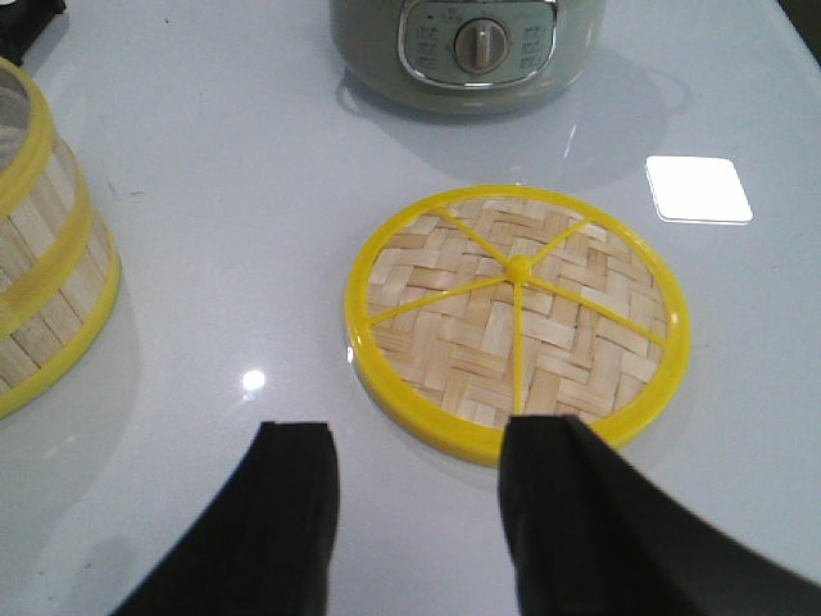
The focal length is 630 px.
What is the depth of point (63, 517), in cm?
33.8
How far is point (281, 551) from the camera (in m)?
0.07
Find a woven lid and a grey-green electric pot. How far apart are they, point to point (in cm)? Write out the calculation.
Woven lid: pixel (500, 302), depth ≈ 38.4 cm
Grey-green electric pot: pixel (449, 57), depth ≈ 48.2 cm
Offset across the image ≈ 18.6 cm
Depth offset = 48.2 - 38.4 = 9.8 cm
Distance = sqrt(offset across the image^2 + depth offset^2) = sqrt(18.6^2 + 9.8^2) = 21.0 cm
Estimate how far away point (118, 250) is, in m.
0.46
